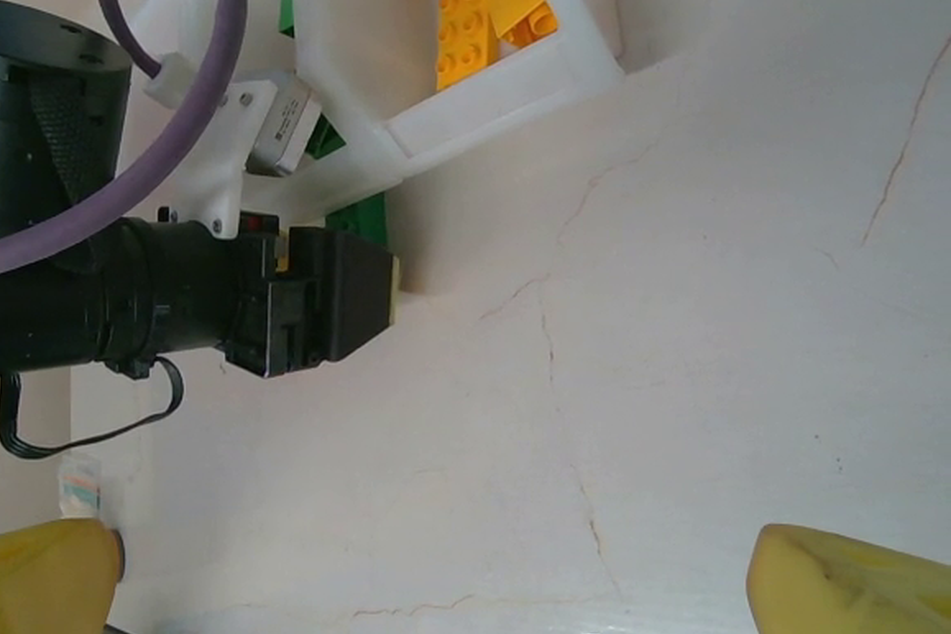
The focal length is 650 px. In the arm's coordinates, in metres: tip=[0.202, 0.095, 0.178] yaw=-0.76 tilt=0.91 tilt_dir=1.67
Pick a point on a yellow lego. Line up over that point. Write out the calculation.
Yellow lego: pixel (467, 33)
Spot straight below the gripper: (787, 452)
Gap right in the picture ≈ -0.125 m
Gap up in the picture ≈ 0.184 m
Picture right, in the arm's axes = (cos(yaw), sin(yaw)) = (cos(-0.76), sin(-0.76)) = (0.725, -0.689)
Picture up, in the arm's axes = (-sin(yaw), cos(yaw)) = (0.689, 0.725)
Move = gap right × picture right + gap up × picture up = -0.125 × (0.725, -0.689) + 0.184 × (0.689, 0.725) = (0.036, 0.220) m
Target = tip + move = (0.202, 0.095) + (0.036, 0.220) = (0.238, 0.315) m
Length of the move = √(0.036² + 0.220²) = 0.223 m
Lined up to begin with (within 0.02 m)? 0.223 ≥ 0.02, so no
